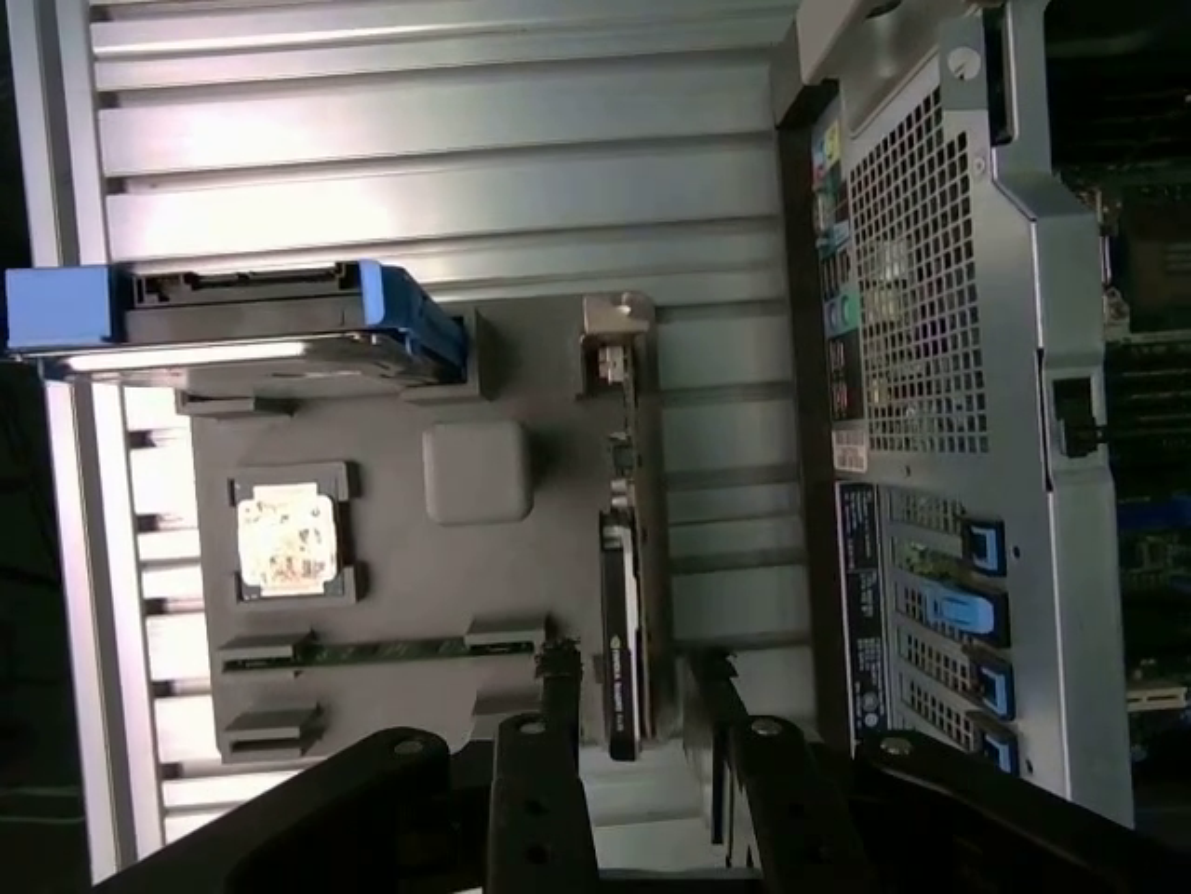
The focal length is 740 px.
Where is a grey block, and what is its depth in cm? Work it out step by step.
Position in the image: (473, 460)
Opposite edges: (424, 476), (530, 470)
Span in pixels = sqrt((530 - 424)^2 + (476 - 470)^2) = 106 px
True span: about 2.9 cm
Depth = focal length * true span / span in pixels = 740 * 2.9 / 106 = 20.2 cm
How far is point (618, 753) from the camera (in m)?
0.274
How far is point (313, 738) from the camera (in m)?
0.331
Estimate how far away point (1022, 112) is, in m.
0.193
